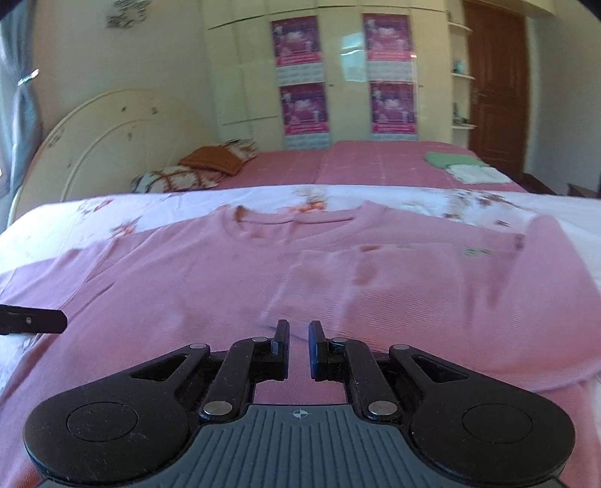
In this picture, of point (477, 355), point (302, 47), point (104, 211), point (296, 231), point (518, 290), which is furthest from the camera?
point (302, 47)

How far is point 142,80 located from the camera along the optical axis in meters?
1.23

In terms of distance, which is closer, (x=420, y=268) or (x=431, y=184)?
(x=420, y=268)

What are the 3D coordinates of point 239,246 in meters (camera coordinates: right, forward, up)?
(-0.063, 0.279, 0.013)

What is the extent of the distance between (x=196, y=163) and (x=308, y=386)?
1.61 m

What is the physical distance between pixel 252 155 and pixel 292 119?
1.952ft

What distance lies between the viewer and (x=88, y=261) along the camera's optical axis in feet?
0.97

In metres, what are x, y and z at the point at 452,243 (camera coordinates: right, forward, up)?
(0.142, 0.237, 0.016)

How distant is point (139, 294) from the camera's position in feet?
0.75

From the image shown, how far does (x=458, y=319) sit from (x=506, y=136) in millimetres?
3230

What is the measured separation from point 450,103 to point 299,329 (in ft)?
8.21

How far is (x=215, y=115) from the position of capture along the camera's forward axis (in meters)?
2.17

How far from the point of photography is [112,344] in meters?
0.18

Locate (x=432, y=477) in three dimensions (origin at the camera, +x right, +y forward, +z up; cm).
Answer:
(2.4, 3.6, -4.0)

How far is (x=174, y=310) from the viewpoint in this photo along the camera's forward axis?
206 millimetres

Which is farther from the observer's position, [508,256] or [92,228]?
[92,228]

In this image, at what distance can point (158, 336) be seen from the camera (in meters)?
0.18

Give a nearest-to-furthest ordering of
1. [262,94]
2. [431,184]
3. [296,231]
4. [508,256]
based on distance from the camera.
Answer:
[508,256] < [296,231] < [431,184] < [262,94]

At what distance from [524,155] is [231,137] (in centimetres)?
314.4

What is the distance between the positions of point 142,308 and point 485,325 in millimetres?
265

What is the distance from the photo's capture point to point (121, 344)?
0.18 metres

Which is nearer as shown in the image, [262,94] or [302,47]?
[302,47]

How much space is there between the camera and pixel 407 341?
0.16 meters
